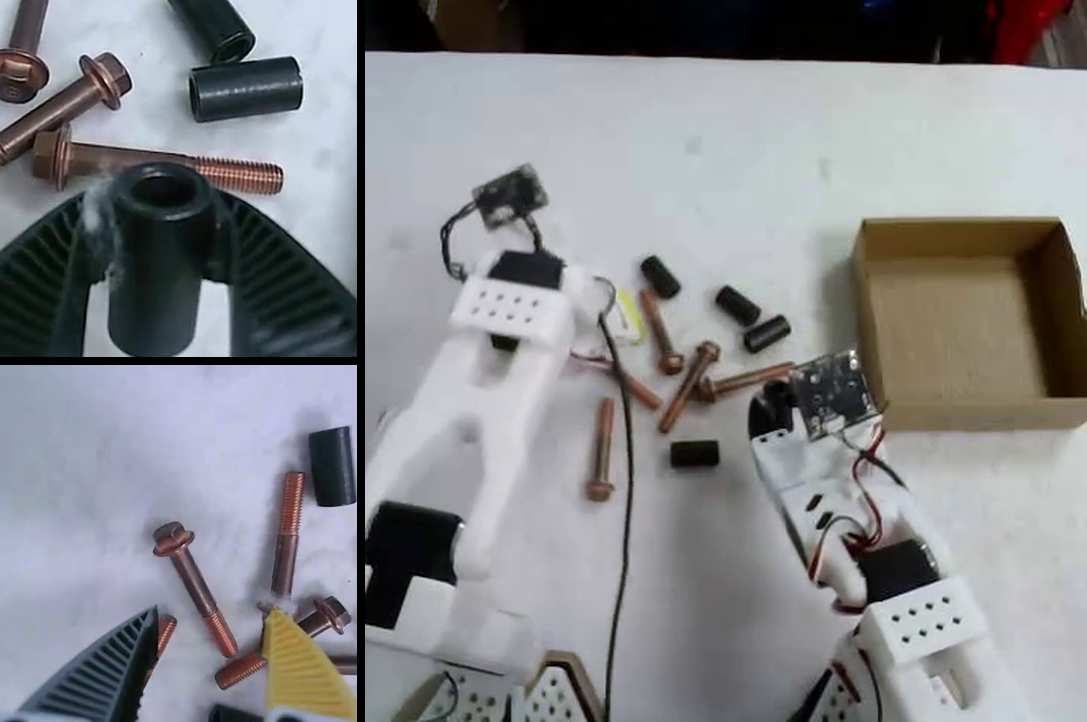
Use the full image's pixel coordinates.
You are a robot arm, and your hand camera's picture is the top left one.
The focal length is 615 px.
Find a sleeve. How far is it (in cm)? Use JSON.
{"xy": [155, 260], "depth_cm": 11.8}
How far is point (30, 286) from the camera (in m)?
0.101
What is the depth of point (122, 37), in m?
0.227
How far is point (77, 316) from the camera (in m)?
0.106
